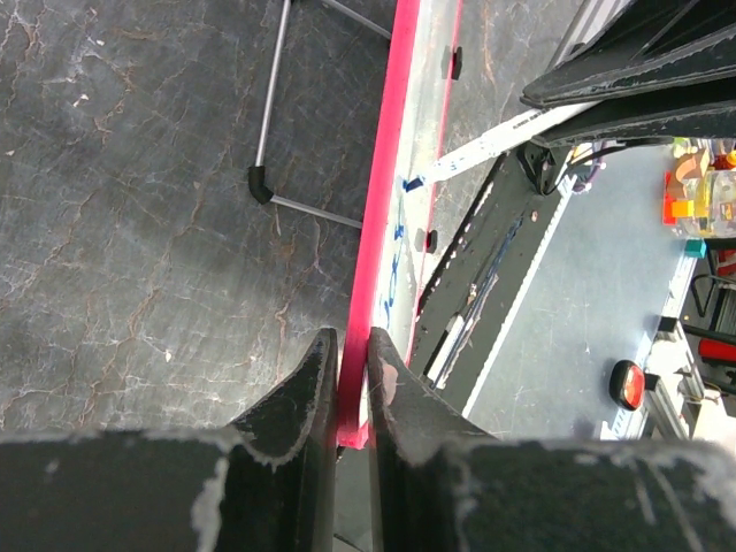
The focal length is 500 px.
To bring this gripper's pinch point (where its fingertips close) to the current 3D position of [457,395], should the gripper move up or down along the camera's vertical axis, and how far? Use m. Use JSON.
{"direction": "down", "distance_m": 0.097}

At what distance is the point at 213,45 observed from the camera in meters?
0.306

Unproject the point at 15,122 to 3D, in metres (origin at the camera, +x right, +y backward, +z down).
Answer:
(-0.174, -0.240, -0.076)

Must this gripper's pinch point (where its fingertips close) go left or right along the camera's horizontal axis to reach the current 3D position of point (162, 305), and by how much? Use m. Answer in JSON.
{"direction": "left", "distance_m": 0.118}

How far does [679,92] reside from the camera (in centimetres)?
16.5

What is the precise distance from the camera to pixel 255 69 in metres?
0.326

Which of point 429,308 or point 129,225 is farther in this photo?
point 429,308

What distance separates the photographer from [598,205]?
67.5cm

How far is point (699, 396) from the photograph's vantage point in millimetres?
978

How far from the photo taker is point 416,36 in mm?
140

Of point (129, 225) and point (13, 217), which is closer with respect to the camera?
point (13, 217)

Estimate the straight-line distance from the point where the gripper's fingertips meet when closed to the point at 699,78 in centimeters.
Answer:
13.5

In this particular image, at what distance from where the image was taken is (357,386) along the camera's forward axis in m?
0.101

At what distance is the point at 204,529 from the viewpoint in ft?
0.105

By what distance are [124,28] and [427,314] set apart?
0.314 meters

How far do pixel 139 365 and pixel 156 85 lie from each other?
163 mm

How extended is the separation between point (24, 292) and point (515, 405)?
19.02 inches

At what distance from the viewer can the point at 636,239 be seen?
0.767 meters

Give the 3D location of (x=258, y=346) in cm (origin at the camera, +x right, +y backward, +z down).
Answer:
(-7.5, -33.8, 4.8)

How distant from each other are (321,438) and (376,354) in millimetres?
48

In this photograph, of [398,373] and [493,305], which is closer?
[398,373]

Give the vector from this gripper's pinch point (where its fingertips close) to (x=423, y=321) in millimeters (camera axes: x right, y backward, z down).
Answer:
(55, -302, 22)

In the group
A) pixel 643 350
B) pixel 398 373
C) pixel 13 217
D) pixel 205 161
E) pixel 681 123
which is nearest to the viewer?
pixel 398 373

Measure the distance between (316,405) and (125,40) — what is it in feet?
0.879

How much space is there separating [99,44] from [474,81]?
13.18 inches

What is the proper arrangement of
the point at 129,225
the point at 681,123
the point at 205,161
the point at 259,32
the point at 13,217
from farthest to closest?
the point at 259,32 > the point at 205,161 > the point at 129,225 > the point at 13,217 > the point at 681,123

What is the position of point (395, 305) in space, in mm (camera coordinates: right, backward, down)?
(10, -182, 11)
